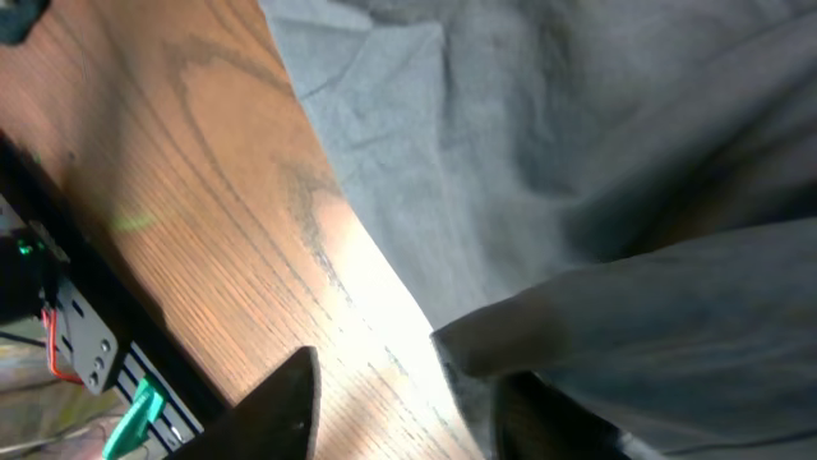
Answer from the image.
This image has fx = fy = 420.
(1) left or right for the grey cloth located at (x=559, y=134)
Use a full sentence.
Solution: To bring the tool in line with the grey cloth located at (x=559, y=134), nudge it right.
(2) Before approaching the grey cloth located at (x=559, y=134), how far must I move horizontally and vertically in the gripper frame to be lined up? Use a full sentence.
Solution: To center the grey cloth located at (x=559, y=134) on the tool axis, the gripper moves 5.4 cm right and 4.1 cm up.
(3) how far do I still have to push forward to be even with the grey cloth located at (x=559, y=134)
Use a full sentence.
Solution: Only counting the approach direction, the grey cloth located at (x=559, y=134) is forward of the fingertip plane by 7.4 cm.
